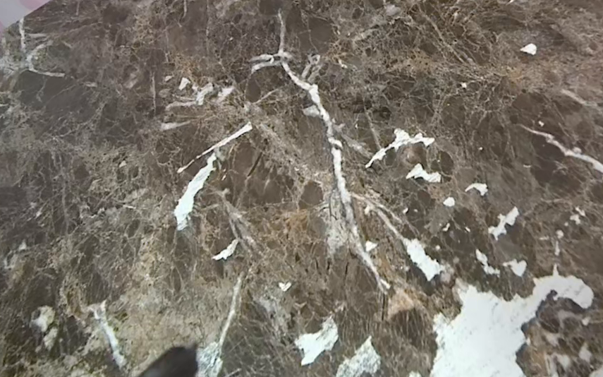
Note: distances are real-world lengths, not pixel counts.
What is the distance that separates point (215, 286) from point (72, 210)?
129mm

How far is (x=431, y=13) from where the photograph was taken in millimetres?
329

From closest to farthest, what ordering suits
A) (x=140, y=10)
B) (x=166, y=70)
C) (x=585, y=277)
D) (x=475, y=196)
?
(x=585, y=277), (x=475, y=196), (x=166, y=70), (x=140, y=10)

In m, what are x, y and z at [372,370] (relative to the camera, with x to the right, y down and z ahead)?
(0.038, 0.085, 0.257)

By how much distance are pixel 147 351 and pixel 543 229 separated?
229mm

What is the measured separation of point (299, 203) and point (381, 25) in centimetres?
13.9

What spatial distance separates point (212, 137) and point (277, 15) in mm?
108

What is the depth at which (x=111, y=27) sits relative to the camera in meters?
0.46

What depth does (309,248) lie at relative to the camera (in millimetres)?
296

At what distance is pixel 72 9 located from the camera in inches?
19.16

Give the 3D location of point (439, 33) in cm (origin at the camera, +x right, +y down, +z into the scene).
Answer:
(9.8, -10.3, 31.9)

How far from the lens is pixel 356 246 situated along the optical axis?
0.28 meters

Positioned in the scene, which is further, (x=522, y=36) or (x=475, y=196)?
(x=522, y=36)

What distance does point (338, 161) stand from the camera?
31.2 centimetres

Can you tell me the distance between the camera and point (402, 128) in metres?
0.30

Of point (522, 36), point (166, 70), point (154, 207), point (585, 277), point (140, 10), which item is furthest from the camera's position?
point (140, 10)

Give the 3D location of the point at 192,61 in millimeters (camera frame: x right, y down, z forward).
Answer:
(-83, -96, 401)

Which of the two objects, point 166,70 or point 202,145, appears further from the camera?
point 166,70

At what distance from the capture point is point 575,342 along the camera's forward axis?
0.719ft

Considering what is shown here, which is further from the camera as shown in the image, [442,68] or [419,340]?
[442,68]

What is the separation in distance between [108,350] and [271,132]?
0.478 feet

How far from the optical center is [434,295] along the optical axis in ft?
0.84

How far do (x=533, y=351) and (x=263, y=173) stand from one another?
191mm
